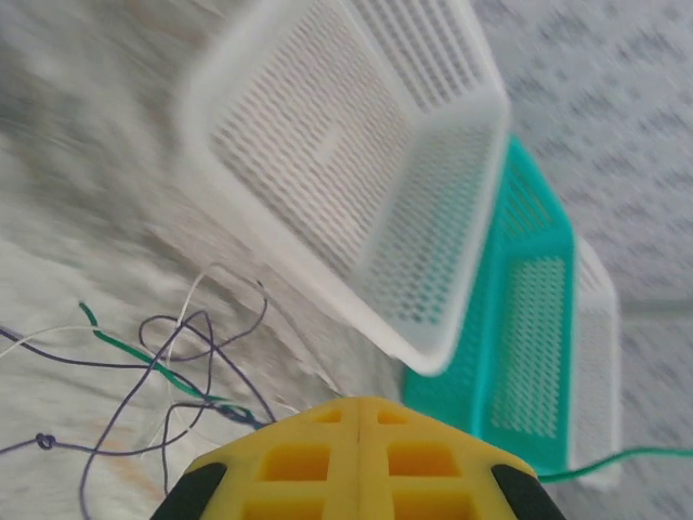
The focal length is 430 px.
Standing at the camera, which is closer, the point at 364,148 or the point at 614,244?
the point at 364,148

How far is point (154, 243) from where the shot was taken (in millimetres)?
276

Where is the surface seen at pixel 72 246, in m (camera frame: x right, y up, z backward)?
(-0.161, 0.008, -0.241)

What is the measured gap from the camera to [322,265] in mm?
240

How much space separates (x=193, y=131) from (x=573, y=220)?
2.323 feet

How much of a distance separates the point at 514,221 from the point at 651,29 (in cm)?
26.5

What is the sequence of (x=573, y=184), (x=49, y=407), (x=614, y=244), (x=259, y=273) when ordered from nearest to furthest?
(x=49, y=407)
(x=259, y=273)
(x=573, y=184)
(x=614, y=244)

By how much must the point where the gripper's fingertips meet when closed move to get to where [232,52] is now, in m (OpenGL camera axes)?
(-0.060, 0.138, -0.115)

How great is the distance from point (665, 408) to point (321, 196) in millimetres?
803

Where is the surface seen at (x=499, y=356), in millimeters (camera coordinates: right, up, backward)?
(211, -138, -605)

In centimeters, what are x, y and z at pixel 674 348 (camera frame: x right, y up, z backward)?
(63.2, -17.2, -82.4)

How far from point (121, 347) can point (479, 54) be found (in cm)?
43.0

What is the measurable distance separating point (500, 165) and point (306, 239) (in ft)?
0.739

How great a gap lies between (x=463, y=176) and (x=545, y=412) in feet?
1.091

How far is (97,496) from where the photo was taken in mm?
240

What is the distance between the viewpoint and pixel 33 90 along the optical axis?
23.4cm

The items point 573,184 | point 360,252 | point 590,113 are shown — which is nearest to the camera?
point 360,252

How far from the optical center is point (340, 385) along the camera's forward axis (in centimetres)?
39.1

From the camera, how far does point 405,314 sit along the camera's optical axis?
365 millimetres

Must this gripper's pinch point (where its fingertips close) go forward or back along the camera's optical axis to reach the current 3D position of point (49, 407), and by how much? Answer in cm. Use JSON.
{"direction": "forward", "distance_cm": 13.4}

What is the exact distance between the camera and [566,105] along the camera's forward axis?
0.544 m

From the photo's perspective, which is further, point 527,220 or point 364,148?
point 527,220

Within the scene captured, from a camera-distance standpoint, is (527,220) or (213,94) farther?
(527,220)

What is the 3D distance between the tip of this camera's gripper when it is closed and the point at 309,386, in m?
0.282

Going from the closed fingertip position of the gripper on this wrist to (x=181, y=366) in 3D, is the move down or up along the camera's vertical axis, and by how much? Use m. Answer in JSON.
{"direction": "down", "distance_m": 0.036}

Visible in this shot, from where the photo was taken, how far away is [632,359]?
0.858 meters

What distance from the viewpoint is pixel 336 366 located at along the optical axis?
0.388 meters
